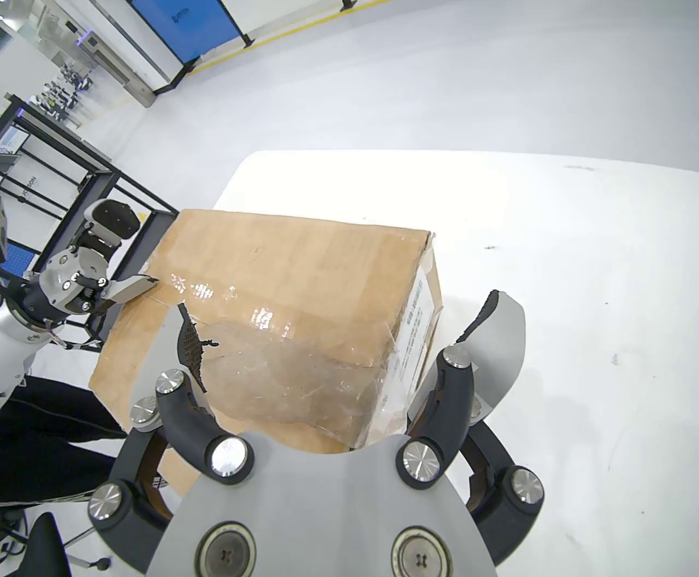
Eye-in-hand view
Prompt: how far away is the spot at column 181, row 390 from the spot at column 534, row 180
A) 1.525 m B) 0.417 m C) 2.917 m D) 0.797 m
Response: B)

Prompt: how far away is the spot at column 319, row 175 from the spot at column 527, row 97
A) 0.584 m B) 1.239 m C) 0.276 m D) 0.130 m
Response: B)

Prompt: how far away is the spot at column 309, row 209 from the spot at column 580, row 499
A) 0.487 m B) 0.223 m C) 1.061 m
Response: A)

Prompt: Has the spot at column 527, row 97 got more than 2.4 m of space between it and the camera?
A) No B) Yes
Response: A)

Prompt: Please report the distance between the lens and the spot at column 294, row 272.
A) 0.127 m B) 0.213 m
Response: B)

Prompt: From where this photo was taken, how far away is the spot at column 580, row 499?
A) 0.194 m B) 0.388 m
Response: A)

